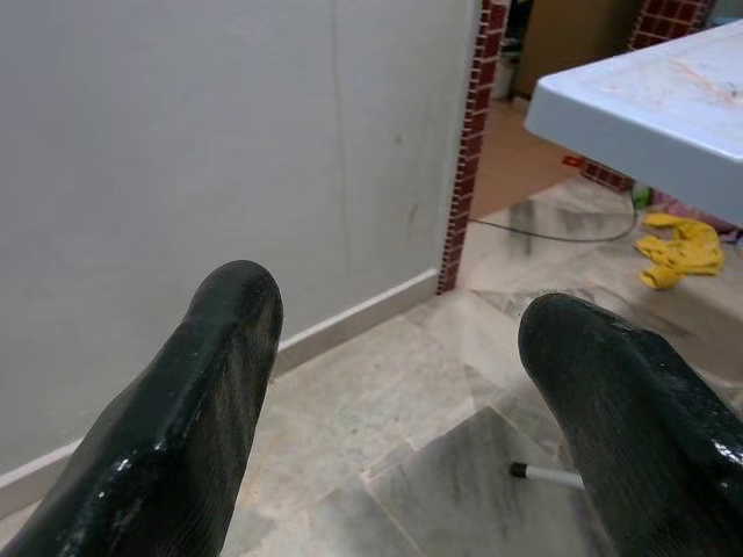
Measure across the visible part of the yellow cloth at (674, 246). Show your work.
Physical size ~ 23.6 cm
Edges: (642, 254), (717, 237)
Size in pixels = sqrt((717 - 642)**2 + (254 - 237)**2) = 77 px
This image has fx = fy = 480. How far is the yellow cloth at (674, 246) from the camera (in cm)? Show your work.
Depth = focal length * physical size / size in pixels = 480 * 23.6 / 77 = 147.1 cm
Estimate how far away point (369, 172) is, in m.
0.927
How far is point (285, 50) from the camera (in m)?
0.706
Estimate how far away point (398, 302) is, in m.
1.209
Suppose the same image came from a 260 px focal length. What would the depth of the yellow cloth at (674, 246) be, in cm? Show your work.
Depth = focal length * physical size / size in pixels = 260 * 23.6 / 77 = 79.7 cm
